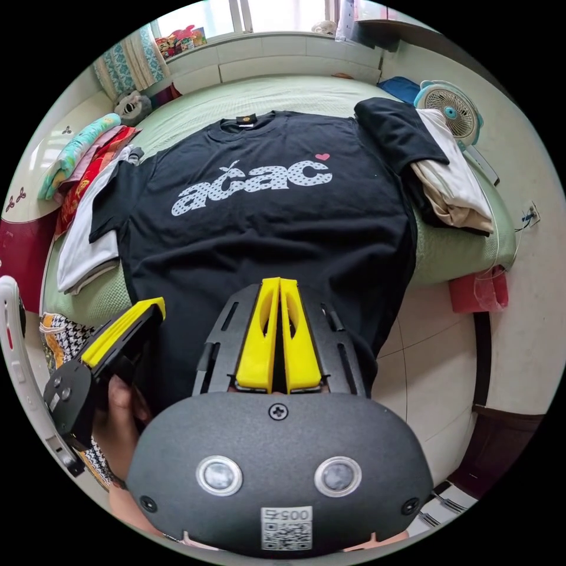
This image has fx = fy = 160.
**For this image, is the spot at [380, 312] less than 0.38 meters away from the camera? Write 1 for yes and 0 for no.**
1

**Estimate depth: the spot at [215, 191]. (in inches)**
Its depth is about 8.5 inches.

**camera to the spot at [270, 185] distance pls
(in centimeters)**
About 20.9 centimeters from the camera.

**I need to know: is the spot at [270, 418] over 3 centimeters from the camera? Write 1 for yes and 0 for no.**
1

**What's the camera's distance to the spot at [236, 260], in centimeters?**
About 18.5 centimeters from the camera.

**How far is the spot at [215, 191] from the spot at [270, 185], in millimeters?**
About 86 millimeters, straight-line.

